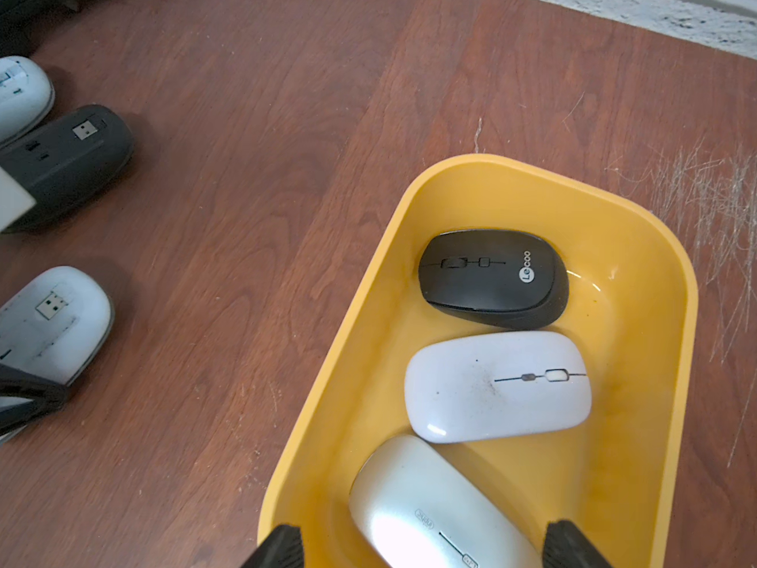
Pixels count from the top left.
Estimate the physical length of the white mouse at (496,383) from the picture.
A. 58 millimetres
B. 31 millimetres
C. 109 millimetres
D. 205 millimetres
C.
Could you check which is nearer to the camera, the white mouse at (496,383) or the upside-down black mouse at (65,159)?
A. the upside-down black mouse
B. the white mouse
B.
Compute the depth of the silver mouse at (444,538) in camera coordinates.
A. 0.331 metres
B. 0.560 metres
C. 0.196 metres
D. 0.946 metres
C.
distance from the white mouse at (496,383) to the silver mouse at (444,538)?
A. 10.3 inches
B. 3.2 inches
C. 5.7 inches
B.
